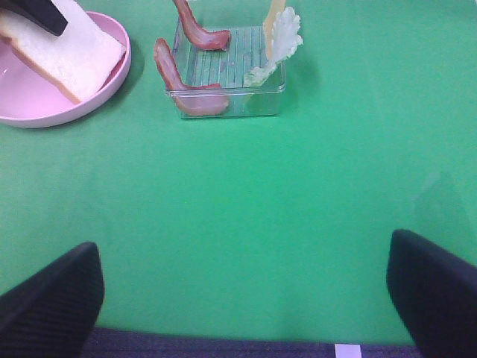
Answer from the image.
How far are the gripper fingertips from the bacon at (206, 40), in cm? Round it.

Distance is 44 cm.

How should I move — left/right, up/down — so the gripper aims at the bread, in cm? Round it.

Adjust 19 cm to the left and 3 cm up.

you're the gripper. is the plate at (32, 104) less than 30 cm from your fingertips?

no

Tell me how much farther the gripper must advance to line up with the bread. Measure in cm. Round it.

39 cm forward.

